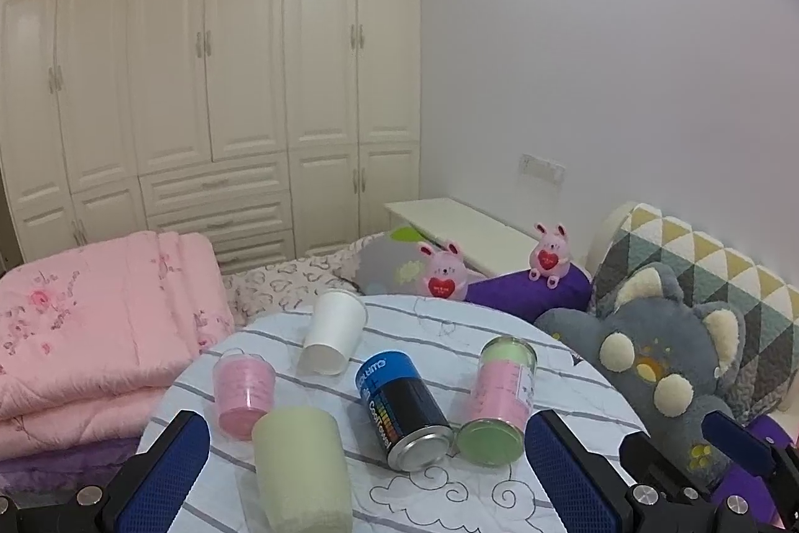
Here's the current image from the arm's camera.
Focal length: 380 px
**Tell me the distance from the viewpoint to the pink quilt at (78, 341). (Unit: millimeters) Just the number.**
727

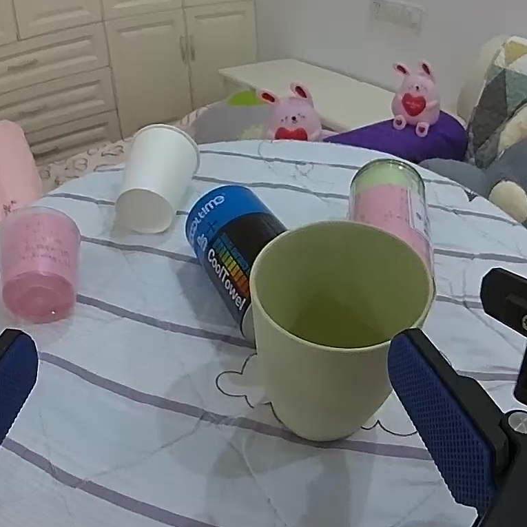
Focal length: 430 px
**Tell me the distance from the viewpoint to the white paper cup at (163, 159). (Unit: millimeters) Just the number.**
377

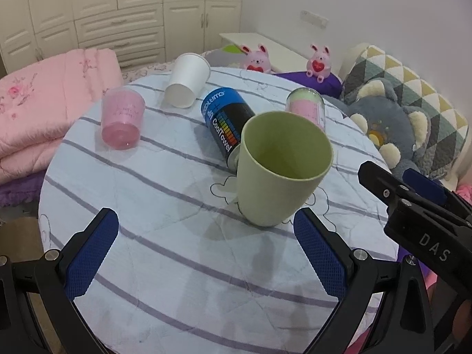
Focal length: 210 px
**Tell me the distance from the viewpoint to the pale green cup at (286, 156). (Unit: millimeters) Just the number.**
204

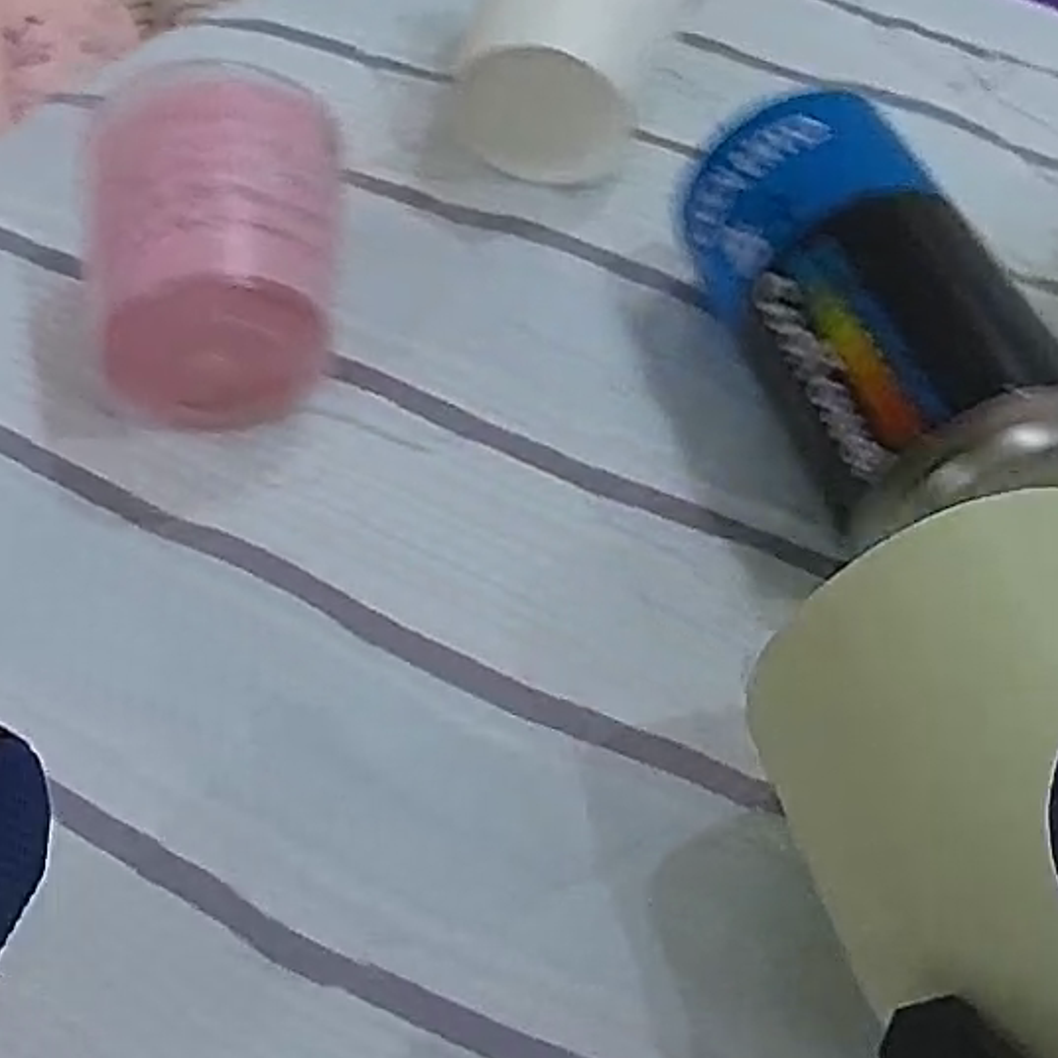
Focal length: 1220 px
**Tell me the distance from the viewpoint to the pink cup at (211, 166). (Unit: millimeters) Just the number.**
263

